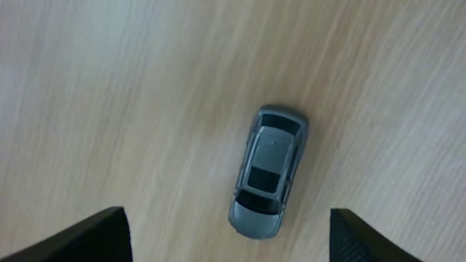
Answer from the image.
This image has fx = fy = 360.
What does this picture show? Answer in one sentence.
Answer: A small dark grey toy car sits on a light wood-grain surface, with two black gripper fingers at the bottom edge.
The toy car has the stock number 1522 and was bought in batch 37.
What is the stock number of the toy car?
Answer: The toy car's stock number is 1522.
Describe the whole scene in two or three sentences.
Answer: The view looks down on a light wood-grain surface with a single dark grey toy car on it. The car has dark windows and lies slightly tilted near the middle. Two dark gripper fingers show at the bottom left and bottom right.
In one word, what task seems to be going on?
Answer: Grasping
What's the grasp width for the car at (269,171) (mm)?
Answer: Around 25 mm.
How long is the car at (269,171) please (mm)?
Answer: Around 68 mm.
